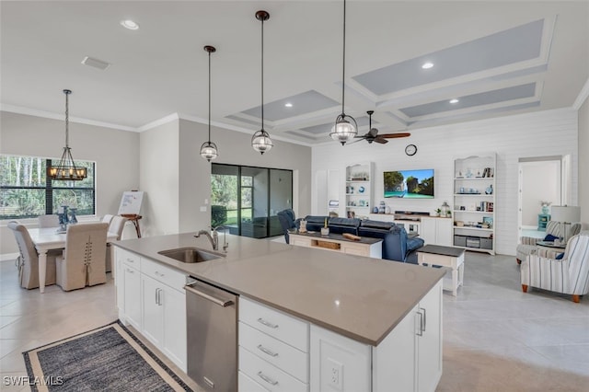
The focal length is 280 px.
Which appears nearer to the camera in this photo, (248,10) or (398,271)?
(398,271)

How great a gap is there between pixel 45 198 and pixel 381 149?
8.28 m

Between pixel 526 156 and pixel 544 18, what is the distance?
4190mm

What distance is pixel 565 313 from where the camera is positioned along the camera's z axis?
3.34 m

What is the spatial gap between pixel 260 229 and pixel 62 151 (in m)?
4.96

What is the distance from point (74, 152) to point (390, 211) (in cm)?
794

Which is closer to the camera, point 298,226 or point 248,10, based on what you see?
point 248,10

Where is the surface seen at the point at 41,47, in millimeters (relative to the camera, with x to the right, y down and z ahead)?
(-2964, -1744, 3312)

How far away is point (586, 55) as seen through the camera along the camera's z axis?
3.44 m

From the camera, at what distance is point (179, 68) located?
3881mm

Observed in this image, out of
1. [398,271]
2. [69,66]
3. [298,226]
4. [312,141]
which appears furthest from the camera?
[312,141]

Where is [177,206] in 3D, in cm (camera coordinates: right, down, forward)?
(-253, 23, 609)

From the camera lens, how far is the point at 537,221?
9.84 m

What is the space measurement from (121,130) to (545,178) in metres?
13.2

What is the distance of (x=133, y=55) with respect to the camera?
3.51 metres

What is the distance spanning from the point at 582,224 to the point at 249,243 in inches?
219

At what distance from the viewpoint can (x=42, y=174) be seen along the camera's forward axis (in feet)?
19.8

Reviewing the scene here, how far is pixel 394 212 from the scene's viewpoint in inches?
311

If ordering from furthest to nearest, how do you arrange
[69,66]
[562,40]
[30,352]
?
[69,66] → [562,40] → [30,352]

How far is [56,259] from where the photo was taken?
14.0 ft

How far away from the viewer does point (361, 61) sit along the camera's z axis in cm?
360

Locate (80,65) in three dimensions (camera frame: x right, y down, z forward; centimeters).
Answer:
(-287, -174, 378)

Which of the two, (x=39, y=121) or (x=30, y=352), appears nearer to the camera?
(x=30, y=352)
